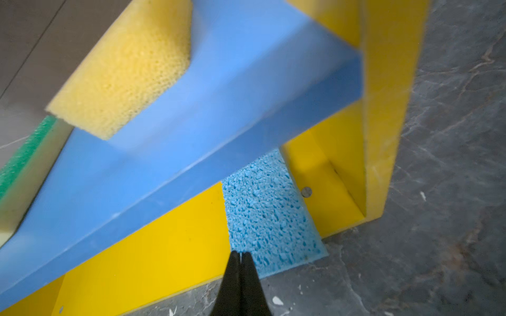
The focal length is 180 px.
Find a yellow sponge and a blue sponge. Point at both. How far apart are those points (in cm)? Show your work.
Yellow sponge: pixel (137, 60), depth ≈ 7.4 cm
Blue sponge: pixel (273, 231), depth ≈ 14.7 cm
Offset in the image plane ≈ 11.7 cm
Depth offset = 14.7 − 7.4 = 7.3 cm
Total distance = √(offset in the image plane² + depth offset²) = √(11.7² + 7.3²) = 13.8 cm
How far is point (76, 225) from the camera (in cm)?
8.3
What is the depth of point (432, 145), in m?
0.14
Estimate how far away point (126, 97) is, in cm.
8.4
